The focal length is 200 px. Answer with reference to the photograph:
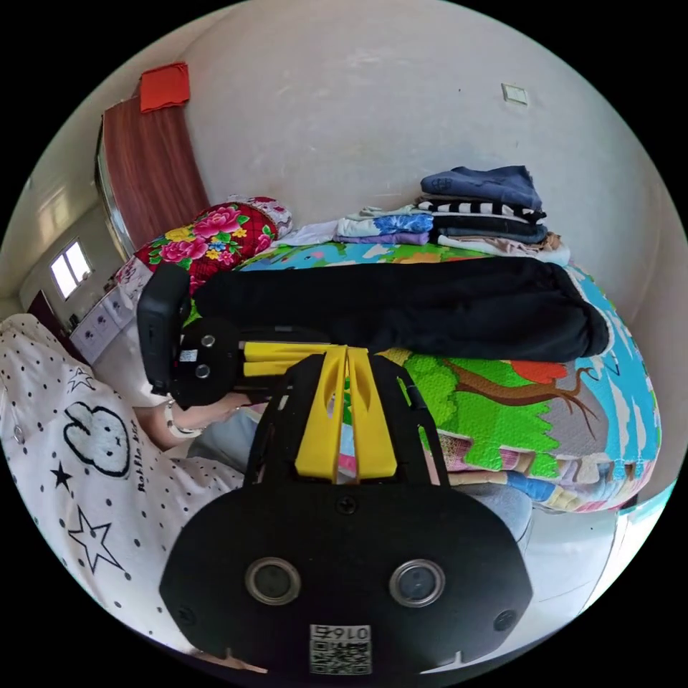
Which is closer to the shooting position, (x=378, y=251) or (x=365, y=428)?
(x=365, y=428)

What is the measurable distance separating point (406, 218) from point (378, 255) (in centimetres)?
22.2

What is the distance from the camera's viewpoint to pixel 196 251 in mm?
919

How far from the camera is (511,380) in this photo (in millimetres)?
279

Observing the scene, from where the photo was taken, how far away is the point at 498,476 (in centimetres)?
21.5

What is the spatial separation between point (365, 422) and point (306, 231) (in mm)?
1555

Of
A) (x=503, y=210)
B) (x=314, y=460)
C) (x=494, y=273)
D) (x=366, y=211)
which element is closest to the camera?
(x=314, y=460)

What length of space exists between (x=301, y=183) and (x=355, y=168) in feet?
1.466

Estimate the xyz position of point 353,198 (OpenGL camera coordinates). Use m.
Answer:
(0.045, 1.044, -1.174)

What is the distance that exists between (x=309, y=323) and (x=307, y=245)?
0.851 meters

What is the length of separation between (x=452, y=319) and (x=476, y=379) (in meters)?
0.116

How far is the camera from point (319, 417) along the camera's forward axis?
75 mm

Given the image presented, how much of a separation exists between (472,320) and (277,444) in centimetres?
37.4

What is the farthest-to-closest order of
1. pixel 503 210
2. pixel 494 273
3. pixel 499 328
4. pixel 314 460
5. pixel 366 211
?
pixel 366 211, pixel 503 210, pixel 494 273, pixel 499 328, pixel 314 460

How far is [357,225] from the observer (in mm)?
876

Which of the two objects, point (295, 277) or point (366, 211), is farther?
point (366, 211)

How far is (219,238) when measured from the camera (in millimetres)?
1020

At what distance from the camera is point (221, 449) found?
530 mm

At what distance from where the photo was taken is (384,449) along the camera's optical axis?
0.065 metres

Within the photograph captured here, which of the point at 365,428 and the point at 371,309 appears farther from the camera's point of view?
the point at 371,309

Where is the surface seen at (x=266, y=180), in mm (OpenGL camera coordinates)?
(-663, 1397, -1241)

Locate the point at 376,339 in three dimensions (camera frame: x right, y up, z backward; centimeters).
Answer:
(5.4, 1.8, -36.4)

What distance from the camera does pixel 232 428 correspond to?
1.932 ft
